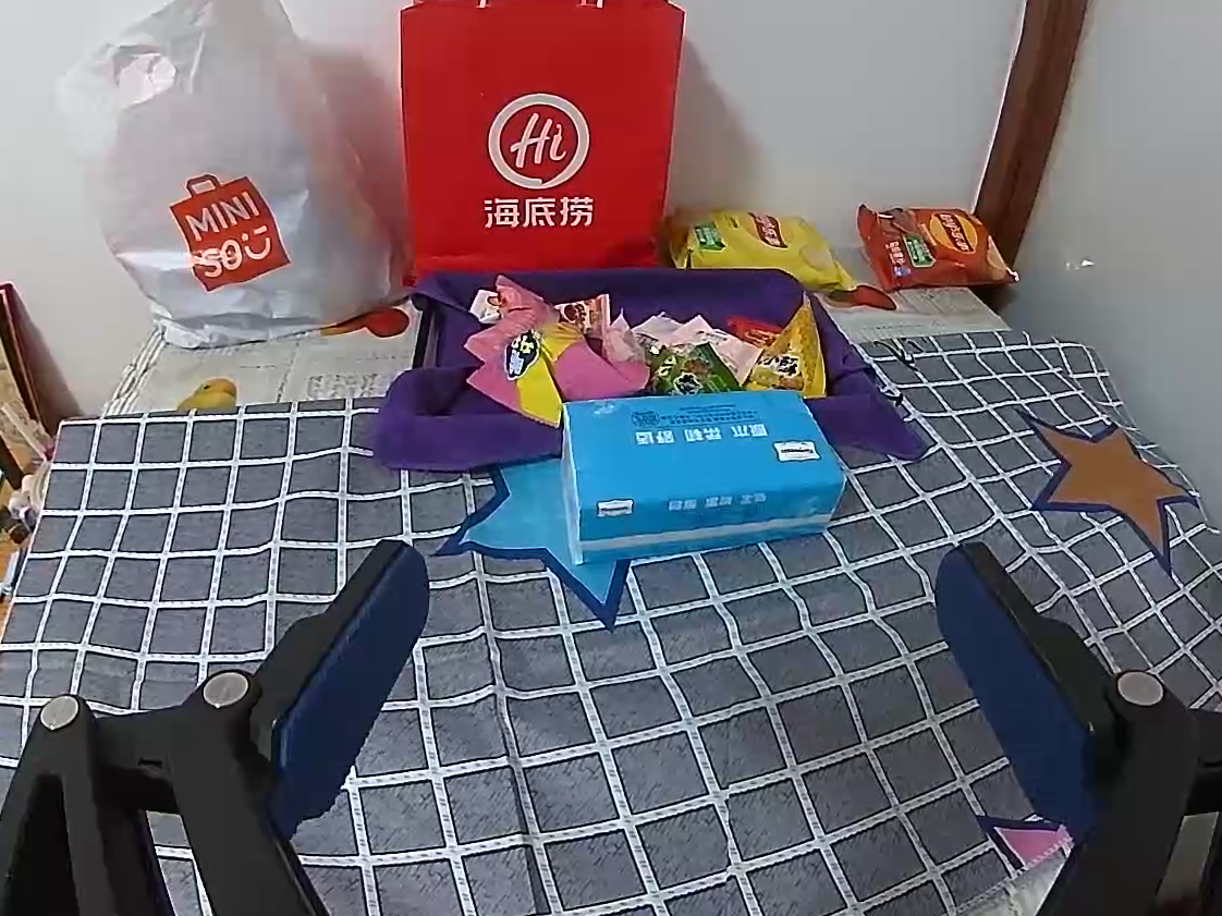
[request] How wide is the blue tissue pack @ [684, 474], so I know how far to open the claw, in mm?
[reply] Approximately 94 millimetres.
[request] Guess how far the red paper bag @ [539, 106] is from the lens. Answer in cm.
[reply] Somewhere near 50.9 centimetres.
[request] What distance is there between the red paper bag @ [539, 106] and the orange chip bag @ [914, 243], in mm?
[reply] Roughly 445 millimetres in a straight line.
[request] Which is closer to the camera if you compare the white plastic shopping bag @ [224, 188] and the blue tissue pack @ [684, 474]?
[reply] Should be the blue tissue pack.
